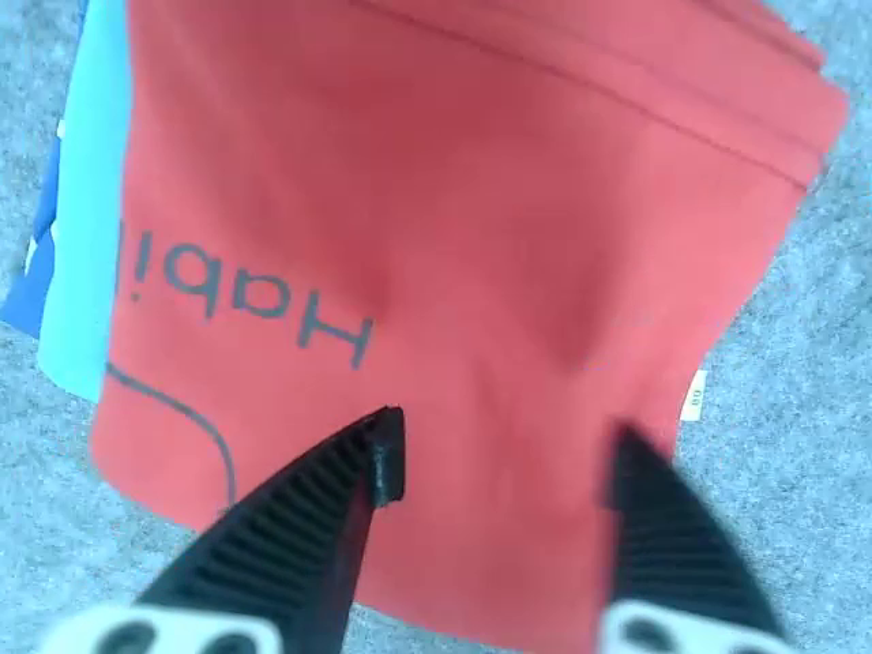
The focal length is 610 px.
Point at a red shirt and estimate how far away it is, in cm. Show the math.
Pixel: (450, 245)
Opposite edges: (62, 180), (712, 345)
Size in pixels = √((712 - 62)² + (345 - 180)²) = 671 px
Real size ≈ 18.0 cm
Depth = focal length · real size / size in pixels = 610 · 18.0 / 671 = 16.4 cm
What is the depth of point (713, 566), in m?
0.088
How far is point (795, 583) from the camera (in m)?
0.224
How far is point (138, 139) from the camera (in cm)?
14.9
